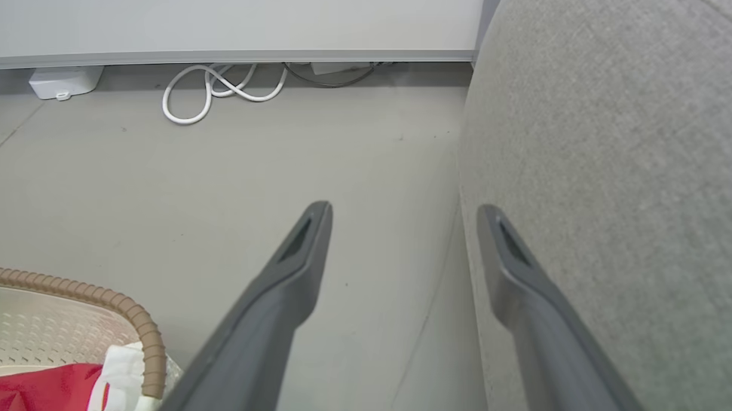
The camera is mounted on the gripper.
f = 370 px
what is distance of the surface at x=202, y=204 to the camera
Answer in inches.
Depth: 19.8 in.
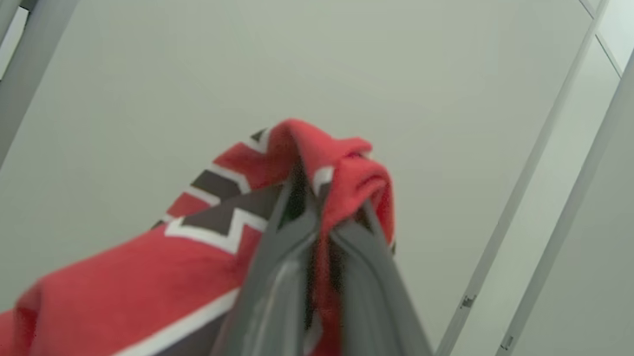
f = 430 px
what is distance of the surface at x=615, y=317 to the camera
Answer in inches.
Depth: 34.5 in.
